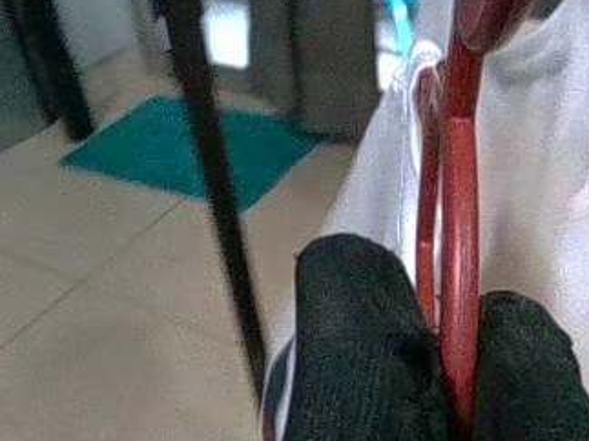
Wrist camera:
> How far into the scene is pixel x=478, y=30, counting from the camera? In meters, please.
0.072
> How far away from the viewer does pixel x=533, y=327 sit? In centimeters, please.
7.8
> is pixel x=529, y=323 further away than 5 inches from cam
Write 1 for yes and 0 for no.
0
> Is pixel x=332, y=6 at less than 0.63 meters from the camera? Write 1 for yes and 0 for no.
0
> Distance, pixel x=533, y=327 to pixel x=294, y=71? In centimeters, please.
135.3
